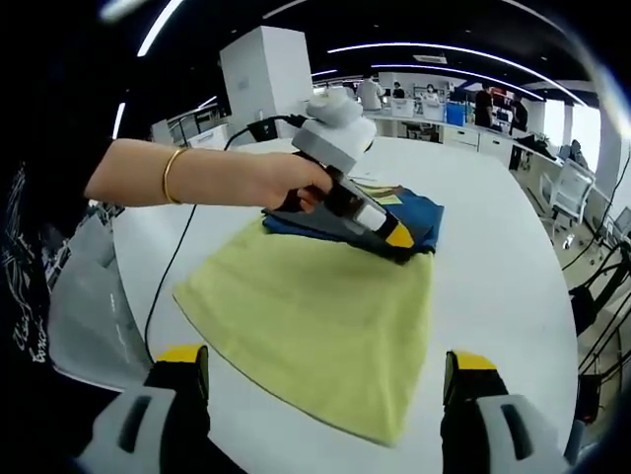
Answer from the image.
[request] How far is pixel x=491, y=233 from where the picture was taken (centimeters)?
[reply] 28 centimeters.
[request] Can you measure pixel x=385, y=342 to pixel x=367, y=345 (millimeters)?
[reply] 19 millimeters.
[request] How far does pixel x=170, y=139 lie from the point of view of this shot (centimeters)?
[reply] 436 centimeters.
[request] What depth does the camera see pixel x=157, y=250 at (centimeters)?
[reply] 40 centimeters.
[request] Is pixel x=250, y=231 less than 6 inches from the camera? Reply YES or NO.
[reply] NO.
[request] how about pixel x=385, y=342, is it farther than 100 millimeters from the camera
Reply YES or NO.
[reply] YES.
